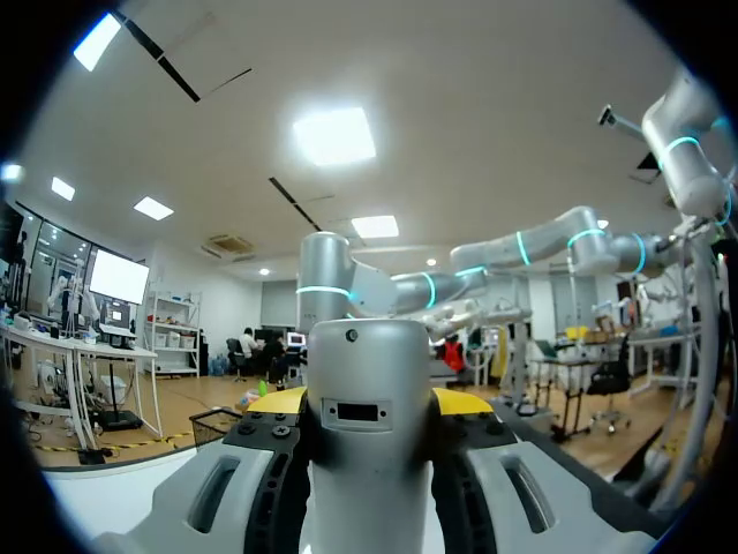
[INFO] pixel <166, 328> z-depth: 11 feet
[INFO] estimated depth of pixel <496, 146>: 6 feet
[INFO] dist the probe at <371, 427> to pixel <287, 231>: 13 feet
